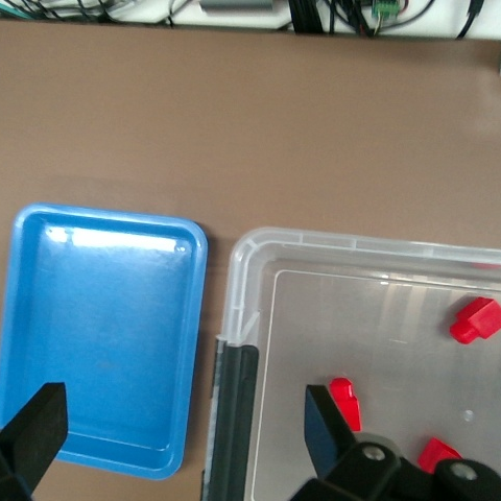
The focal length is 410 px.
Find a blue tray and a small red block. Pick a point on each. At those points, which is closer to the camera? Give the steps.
Blue tray: pixel (104, 289), depth ≈ 54.7 cm
Small red block: pixel (435, 451), depth ≈ 46.4 cm
Compare the depths: 46.4 < 54.7
Answer: small red block
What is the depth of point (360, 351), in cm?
49.9
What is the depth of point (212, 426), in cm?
36.5
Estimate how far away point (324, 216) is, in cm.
50.7
